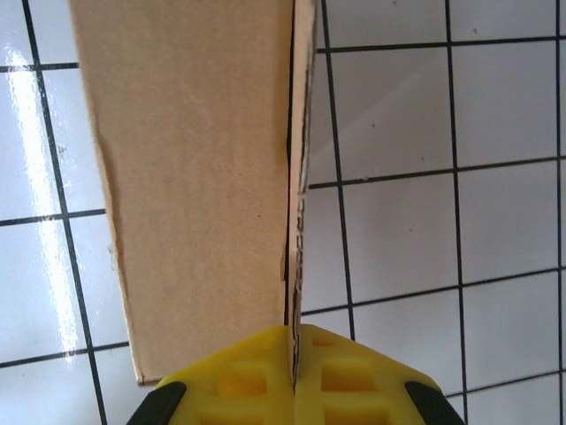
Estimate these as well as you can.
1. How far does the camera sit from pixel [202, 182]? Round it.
9cm
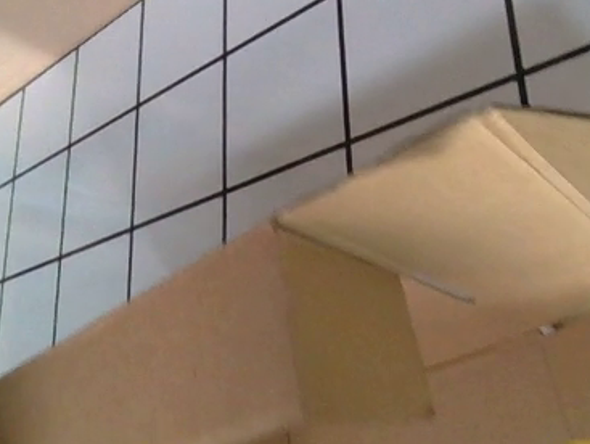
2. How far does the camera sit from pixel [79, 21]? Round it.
57cm
